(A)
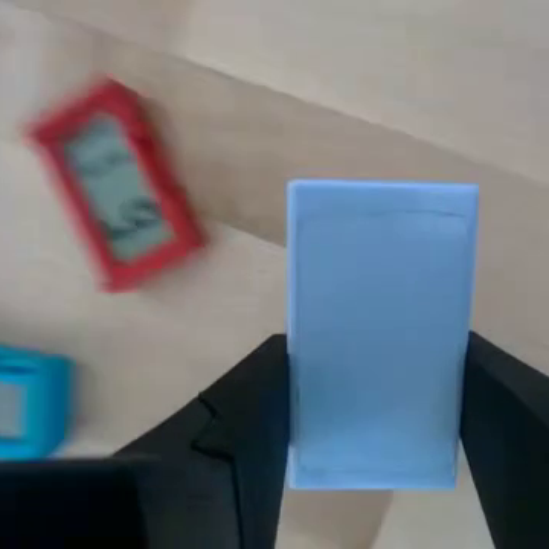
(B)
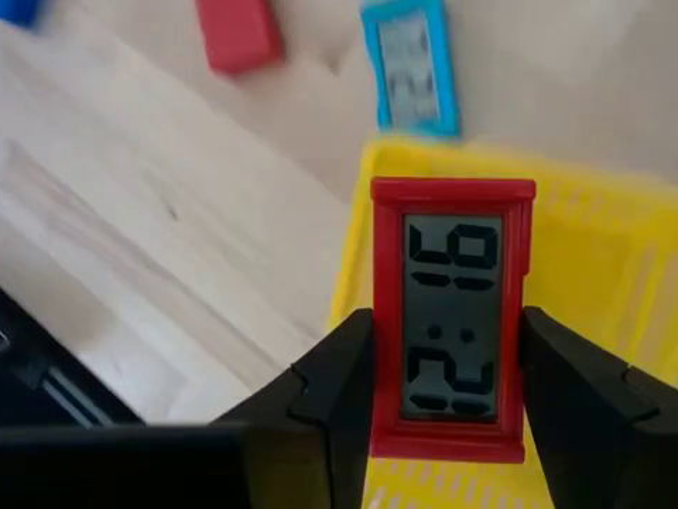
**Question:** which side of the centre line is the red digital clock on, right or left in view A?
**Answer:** left

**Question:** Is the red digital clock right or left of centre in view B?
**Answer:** right

